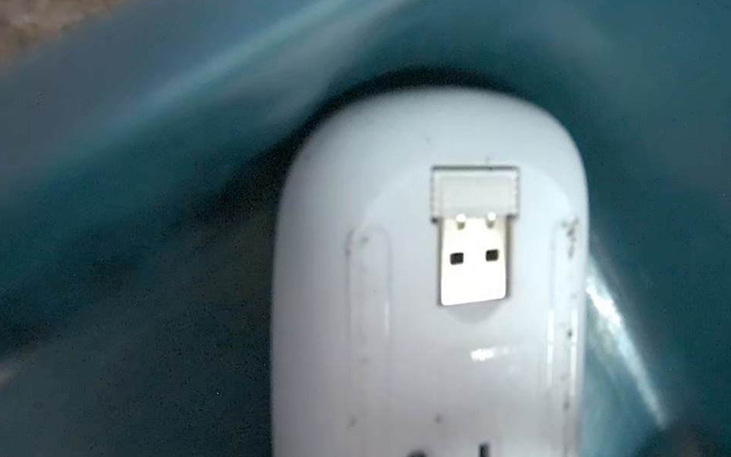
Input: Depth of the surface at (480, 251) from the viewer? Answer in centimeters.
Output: Estimated at 6.8 centimeters.
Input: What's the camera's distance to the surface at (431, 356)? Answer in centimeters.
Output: The camera is 6.9 centimeters from the surface at (431, 356).
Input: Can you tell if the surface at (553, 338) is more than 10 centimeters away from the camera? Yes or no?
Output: No
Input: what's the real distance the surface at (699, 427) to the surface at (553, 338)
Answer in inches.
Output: 2.9 inches
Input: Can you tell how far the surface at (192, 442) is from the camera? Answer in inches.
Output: I'd say 3.8 inches.
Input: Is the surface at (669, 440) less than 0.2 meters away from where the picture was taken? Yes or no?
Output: Yes
